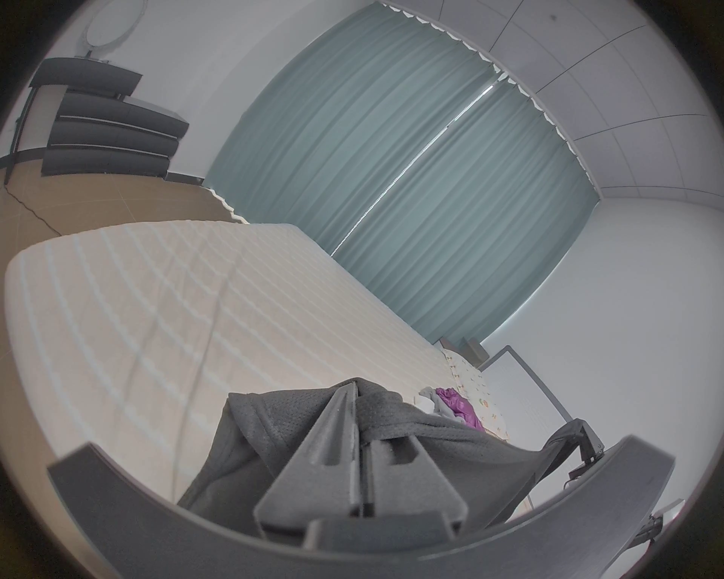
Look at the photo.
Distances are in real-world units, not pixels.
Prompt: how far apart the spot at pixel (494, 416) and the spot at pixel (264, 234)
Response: It's about 165.8 cm.

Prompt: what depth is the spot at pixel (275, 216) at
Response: About 161.9 cm.

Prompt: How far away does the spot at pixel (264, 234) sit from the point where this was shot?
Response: 87.8 cm, roughly.

